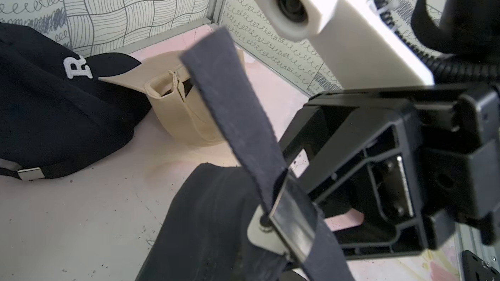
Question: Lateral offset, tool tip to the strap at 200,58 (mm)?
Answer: 11 mm left.

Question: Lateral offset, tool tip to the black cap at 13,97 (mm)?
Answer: 252 mm left.

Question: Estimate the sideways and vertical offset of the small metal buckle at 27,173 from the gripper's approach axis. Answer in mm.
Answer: 246 mm left / 76 mm down.

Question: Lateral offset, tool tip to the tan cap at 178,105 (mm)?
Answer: 85 mm left.

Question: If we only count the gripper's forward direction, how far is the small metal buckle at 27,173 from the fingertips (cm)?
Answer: About 14.6 cm.

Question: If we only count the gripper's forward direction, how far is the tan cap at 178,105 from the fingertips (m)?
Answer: About 0.190 m.

